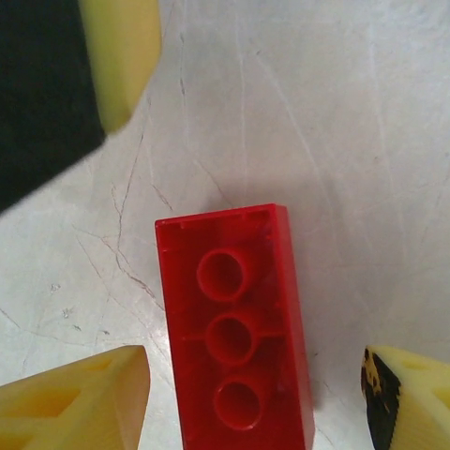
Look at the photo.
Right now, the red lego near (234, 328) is 1 cm from the gripper tips.
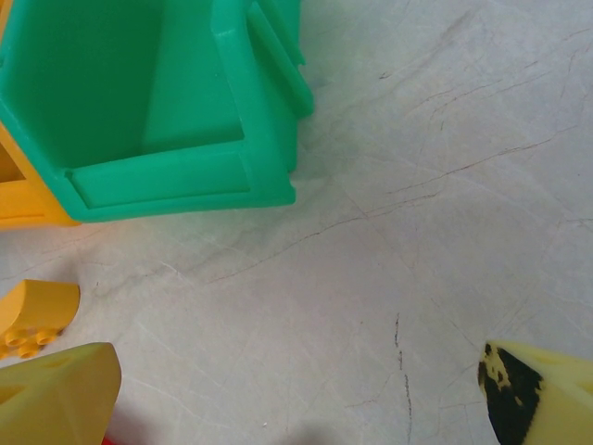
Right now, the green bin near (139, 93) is 19 cm from the gripper tips.
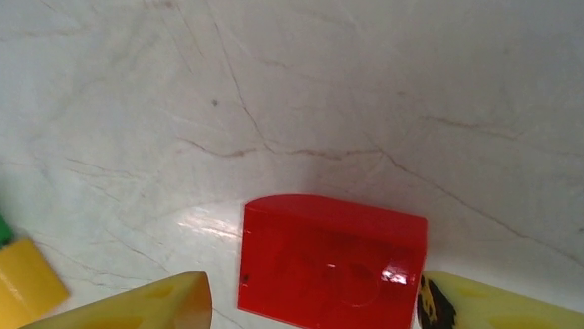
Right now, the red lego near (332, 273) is 1 cm from the gripper tips.
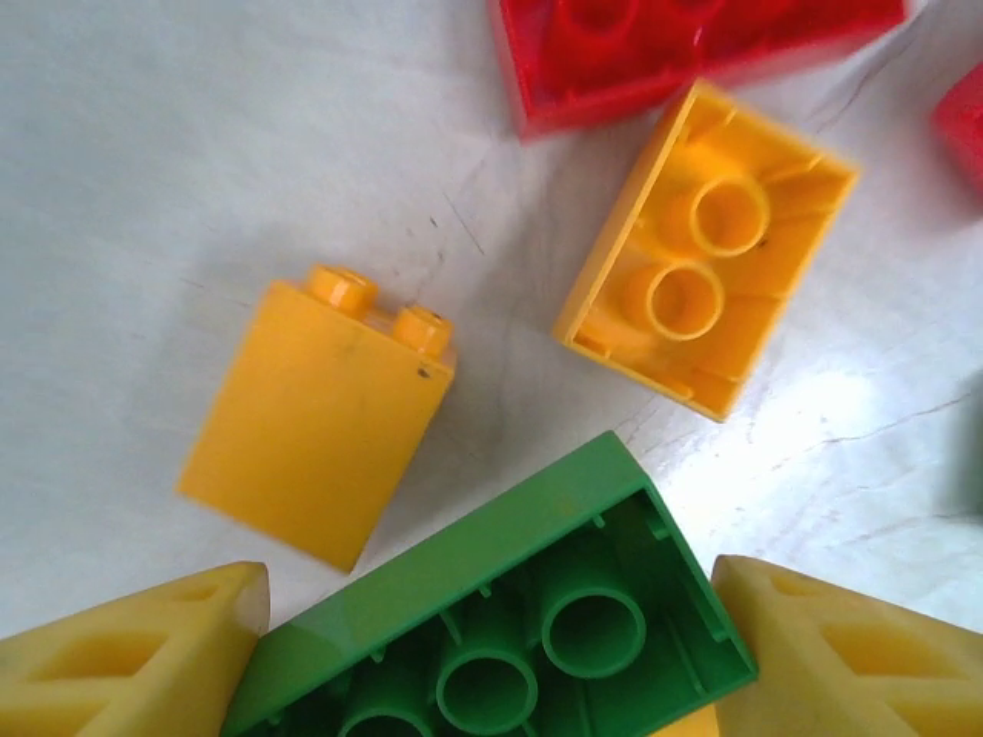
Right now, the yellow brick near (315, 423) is 4 cm from the gripper tips.
